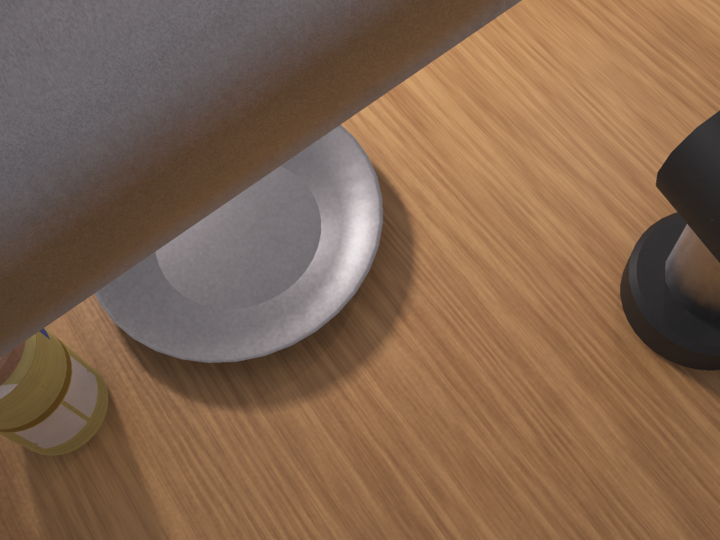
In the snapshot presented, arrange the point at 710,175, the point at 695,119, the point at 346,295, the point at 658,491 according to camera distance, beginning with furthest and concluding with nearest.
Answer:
the point at 695,119 > the point at 346,295 > the point at 658,491 > the point at 710,175

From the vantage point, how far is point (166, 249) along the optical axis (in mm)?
592

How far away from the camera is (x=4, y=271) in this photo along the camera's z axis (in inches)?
5.02

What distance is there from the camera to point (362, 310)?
1.847 ft

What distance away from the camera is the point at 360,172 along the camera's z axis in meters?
0.586

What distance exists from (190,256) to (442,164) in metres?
0.193

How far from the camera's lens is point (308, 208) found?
595mm

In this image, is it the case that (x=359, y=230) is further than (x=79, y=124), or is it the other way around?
(x=359, y=230)

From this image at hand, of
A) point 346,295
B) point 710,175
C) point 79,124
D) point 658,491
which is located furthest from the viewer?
point 346,295

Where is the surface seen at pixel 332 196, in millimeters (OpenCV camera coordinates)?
(-20, -53, 593)

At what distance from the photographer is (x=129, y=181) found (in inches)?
4.91

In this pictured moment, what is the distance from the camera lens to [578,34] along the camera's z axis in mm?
645

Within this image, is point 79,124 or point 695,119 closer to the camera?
point 79,124

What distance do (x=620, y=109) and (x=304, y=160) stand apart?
23.6 cm

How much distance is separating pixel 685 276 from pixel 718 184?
90mm

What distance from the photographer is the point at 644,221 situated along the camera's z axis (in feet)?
1.878

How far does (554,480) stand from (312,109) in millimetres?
424

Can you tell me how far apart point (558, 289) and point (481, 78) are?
0.182 meters

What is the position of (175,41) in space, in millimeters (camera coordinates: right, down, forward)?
(-26, -32, 115)

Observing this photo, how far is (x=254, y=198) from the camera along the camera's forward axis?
0.603 metres

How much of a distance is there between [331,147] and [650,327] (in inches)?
9.91

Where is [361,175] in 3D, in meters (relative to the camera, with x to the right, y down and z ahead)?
(0.001, -0.066, 0.585)

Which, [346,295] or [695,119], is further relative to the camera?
[695,119]
